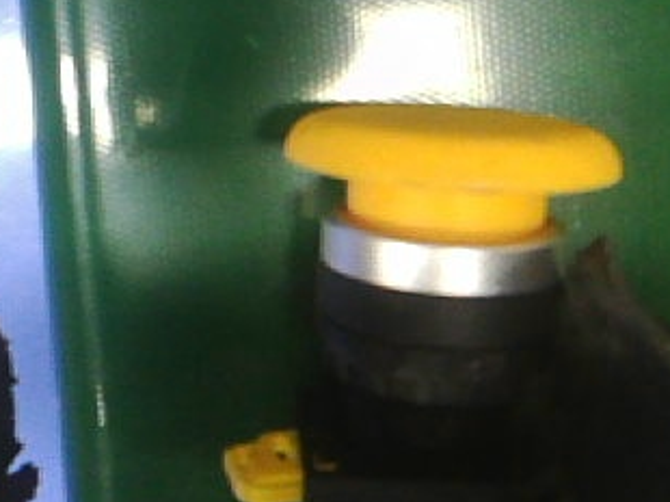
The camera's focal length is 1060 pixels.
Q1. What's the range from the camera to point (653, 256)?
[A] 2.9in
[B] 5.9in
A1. B

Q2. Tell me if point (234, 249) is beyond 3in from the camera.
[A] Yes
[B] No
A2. A

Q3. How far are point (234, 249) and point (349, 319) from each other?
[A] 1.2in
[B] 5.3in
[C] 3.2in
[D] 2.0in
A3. A

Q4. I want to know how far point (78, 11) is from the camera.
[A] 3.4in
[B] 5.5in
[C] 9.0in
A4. B

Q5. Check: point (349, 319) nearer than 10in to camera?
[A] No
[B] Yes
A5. B

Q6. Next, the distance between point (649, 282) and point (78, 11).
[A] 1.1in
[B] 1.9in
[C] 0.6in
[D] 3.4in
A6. D

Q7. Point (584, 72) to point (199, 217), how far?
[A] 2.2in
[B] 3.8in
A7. A

